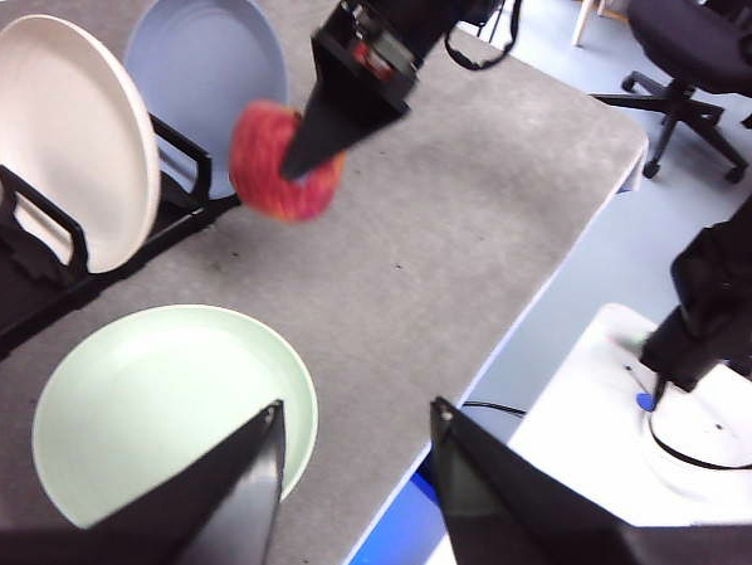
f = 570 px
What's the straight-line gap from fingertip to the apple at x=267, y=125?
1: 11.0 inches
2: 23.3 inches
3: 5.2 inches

1

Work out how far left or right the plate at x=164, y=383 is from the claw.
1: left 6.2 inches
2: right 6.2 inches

1

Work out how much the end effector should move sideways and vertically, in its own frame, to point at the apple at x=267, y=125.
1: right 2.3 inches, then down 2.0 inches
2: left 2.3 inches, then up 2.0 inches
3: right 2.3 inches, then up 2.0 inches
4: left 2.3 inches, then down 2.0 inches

2

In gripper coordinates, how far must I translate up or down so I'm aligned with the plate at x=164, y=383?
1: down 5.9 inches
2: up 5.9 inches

1

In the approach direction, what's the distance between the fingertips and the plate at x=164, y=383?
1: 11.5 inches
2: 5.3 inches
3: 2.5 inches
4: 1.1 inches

1

